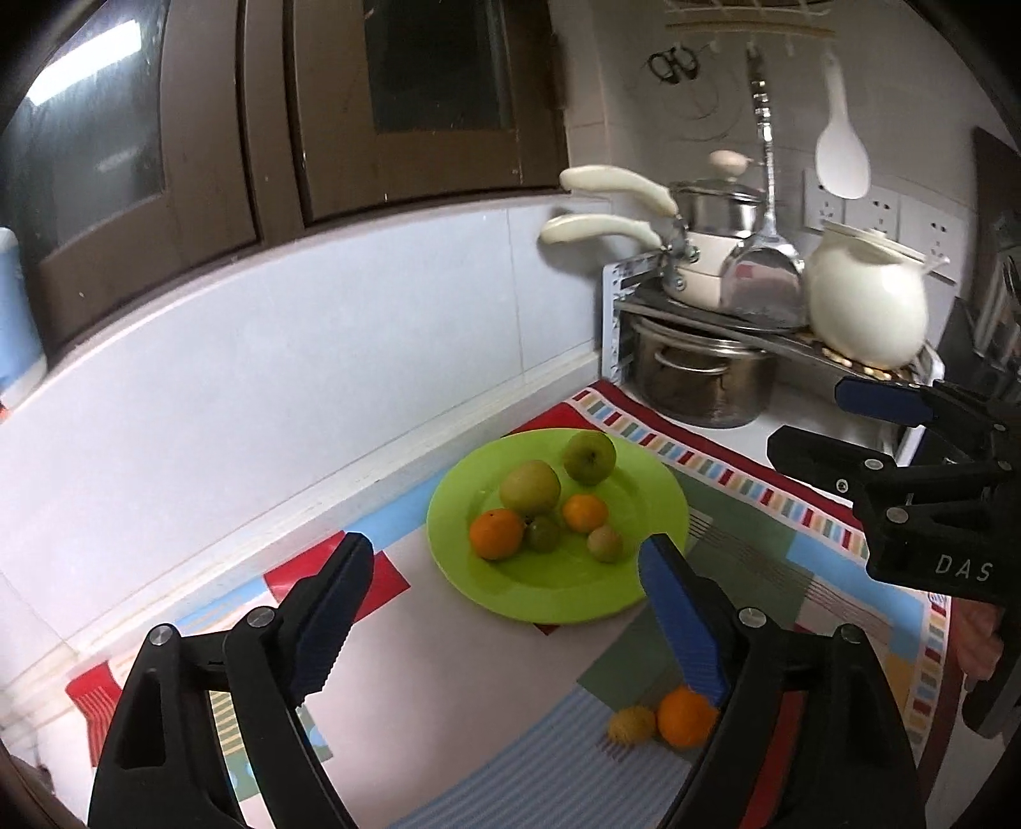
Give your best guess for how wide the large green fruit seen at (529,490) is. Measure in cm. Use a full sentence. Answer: From the image, the width of the large green fruit seen at (529,490) is estimated at 4.9 centimetres.
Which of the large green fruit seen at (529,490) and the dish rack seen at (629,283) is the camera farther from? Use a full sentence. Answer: Of the large green fruit seen at (529,490) and the dish rack seen at (629,283), the one sitting further away is the dish rack.
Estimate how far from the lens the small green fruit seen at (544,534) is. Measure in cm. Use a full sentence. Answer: The small green fruit seen at (544,534) has a depth from the camera of 29.1 centimetres.
